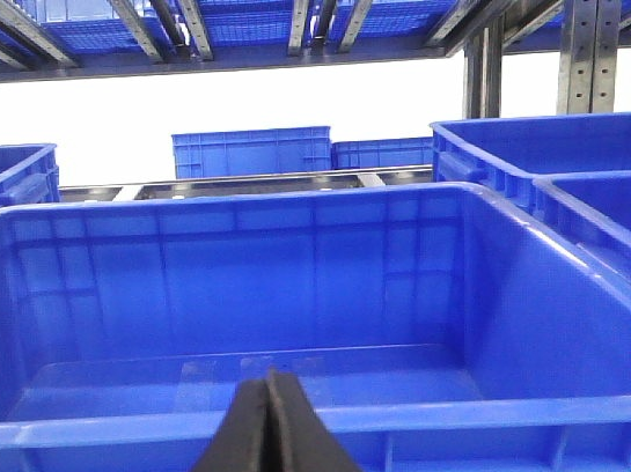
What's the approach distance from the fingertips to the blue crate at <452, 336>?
37.1 centimeters
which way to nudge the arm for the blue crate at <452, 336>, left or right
right
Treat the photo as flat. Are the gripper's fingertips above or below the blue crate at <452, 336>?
below
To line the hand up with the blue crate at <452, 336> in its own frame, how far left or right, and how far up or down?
17.9 centimeters right, then 17.6 centimeters down
